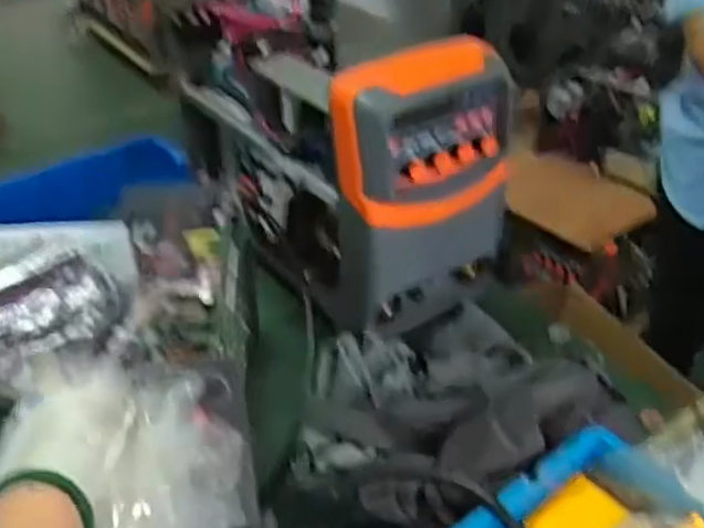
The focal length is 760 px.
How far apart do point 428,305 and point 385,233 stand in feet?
0.454

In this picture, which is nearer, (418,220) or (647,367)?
(418,220)

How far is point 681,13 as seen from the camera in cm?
104.3

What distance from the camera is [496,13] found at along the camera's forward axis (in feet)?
7.648

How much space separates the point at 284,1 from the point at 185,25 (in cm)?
14.0

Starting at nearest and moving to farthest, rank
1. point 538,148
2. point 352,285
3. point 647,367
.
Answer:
point 352,285 < point 647,367 < point 538,148

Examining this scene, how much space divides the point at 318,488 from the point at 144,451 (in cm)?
27.3

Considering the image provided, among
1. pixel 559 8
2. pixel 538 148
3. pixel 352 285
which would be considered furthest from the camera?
pixel 559 8

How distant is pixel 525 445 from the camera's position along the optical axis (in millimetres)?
661

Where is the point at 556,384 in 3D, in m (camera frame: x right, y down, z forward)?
(0.204, 0.121, 0.752)

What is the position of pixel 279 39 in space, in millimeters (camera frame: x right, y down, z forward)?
(-91, -281, 957)

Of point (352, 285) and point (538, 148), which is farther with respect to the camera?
point (538, 148)

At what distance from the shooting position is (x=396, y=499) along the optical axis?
2.217 feet

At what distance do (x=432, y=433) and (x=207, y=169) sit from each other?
0.577 metres

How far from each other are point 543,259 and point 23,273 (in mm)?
1194

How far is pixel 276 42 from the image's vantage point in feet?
3.148

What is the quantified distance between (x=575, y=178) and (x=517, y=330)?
982 millimetres

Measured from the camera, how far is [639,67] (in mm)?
1948

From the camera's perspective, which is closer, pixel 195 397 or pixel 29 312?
pixel 195 397

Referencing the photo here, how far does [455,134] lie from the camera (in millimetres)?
779

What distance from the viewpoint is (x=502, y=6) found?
7.624ft

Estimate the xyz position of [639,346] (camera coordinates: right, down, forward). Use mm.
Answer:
(550, 158, 1434)

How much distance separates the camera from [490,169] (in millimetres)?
795
